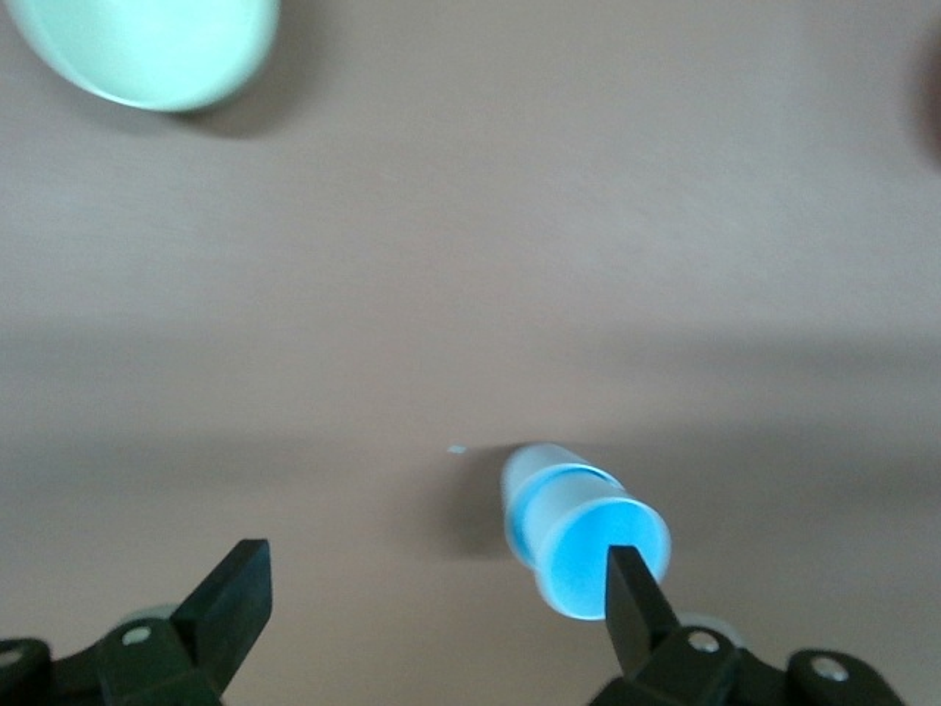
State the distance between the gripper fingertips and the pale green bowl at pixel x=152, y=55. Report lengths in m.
0.368 m

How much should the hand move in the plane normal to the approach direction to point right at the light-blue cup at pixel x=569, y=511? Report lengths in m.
right 0.059 m, then down 0.028 m

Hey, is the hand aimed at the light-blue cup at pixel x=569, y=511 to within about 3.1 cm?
no

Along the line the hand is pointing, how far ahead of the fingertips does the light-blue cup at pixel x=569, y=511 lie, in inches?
5.1 in

